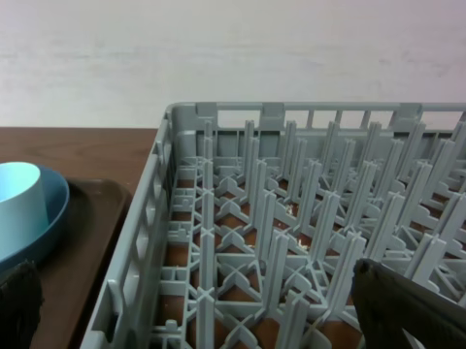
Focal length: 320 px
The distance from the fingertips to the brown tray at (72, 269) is 10.3 in.
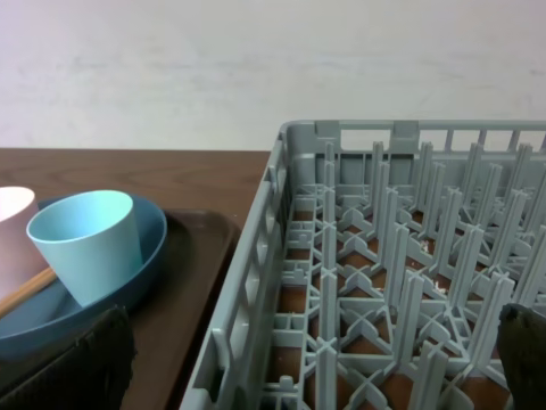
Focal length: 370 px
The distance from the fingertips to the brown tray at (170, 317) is 10.3 in.
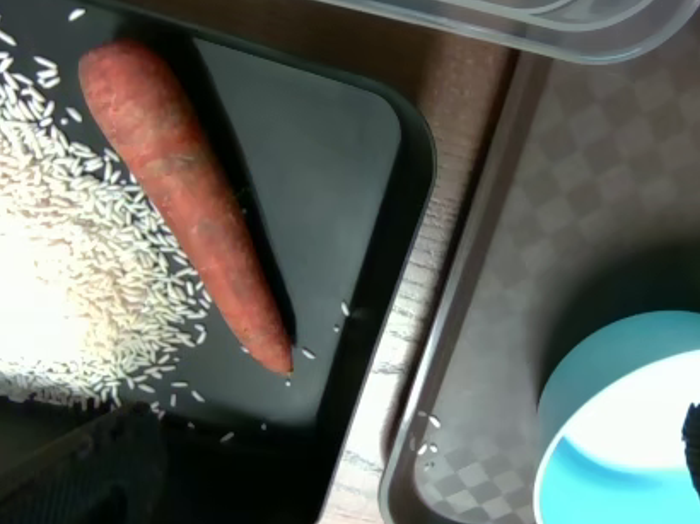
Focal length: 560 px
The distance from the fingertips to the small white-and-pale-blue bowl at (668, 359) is 4.7 in.
